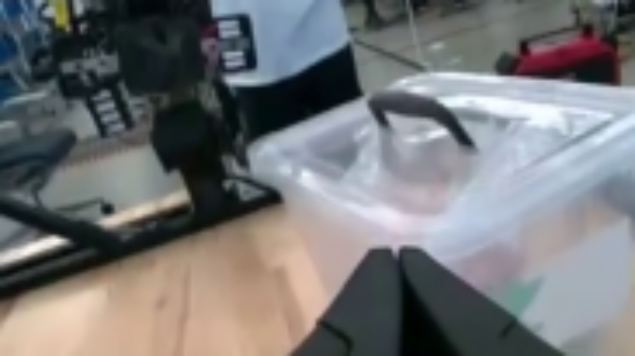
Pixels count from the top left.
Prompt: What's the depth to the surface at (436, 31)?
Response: 181.5 in

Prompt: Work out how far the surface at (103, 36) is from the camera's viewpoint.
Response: 21.4 in

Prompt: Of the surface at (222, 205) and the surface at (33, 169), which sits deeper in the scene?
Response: the surface at (33, 169)

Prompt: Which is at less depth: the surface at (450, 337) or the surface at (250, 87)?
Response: the surface at (450, 337)

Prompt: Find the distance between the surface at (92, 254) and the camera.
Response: 29.5 in

